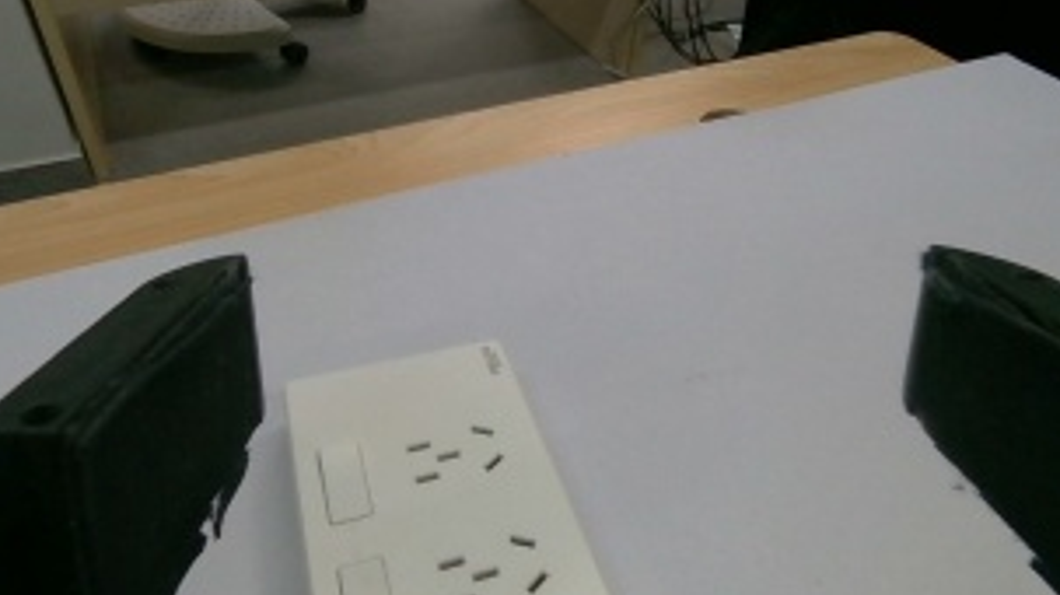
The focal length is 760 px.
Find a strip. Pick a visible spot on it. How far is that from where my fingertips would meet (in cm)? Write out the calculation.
Where the fingertips would meet: at (569, 292), depth: about 11.4 cm
Strip: at (453, 519), depth: about 24.3 cm
Ahead = object depth - fingertip depth = 24.3 - 11.4 = 12.9 cm
Right of the fingertips: about -2.6 cm
Down from the fingertips: about 8.2 cm
Straight-line distance = sqrt(ahead^2 + right^2 + down^2) = sqrt(12.9^2 + (-2.6)^2 + 8.2^2) = 15.5 cm
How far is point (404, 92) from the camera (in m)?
1.746
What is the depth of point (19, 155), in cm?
134.1
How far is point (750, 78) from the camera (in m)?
0.581
